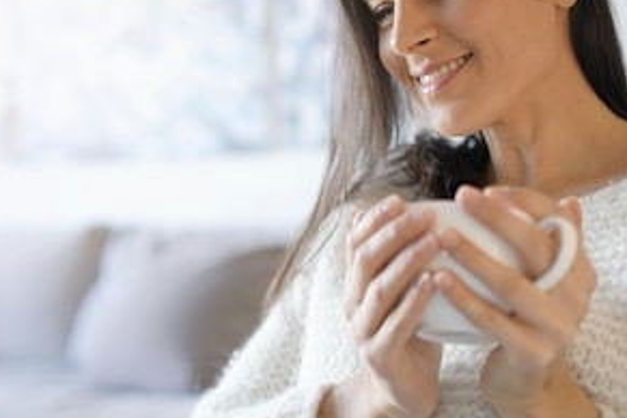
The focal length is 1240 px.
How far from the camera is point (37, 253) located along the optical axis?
11.3 ft

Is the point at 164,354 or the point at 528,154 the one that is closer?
the point at 528,154

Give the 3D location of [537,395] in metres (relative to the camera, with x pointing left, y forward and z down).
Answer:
(-0.17, 0.96, 0.14)

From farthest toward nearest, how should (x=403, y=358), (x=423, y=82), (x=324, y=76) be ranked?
(x=324, y=76)
(x=423, y=82)
(x=403, y=358)

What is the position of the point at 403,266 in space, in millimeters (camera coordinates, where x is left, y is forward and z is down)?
(-64, 885, 41)

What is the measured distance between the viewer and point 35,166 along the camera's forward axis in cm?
399

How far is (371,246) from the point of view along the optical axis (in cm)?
91

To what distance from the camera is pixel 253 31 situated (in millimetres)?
3419

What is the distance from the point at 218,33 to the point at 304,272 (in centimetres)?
231

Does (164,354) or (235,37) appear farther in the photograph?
(235,37)

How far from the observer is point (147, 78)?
3675mm

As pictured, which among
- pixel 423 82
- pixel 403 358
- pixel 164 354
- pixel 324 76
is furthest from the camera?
pixel 324 76

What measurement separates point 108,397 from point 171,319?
224 millimetres

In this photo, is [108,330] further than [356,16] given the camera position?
Yes

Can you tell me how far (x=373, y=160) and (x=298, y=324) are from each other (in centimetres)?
20

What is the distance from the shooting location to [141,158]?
12.2 ft

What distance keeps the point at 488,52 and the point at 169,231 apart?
2.10m

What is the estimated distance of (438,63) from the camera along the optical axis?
1.18m

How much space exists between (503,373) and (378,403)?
0.13 m

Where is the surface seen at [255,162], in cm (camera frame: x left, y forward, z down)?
(16, 345, -13)

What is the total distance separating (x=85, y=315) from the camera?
3265mm

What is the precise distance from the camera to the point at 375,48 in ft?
4.36

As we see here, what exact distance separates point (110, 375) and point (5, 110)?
151 cm
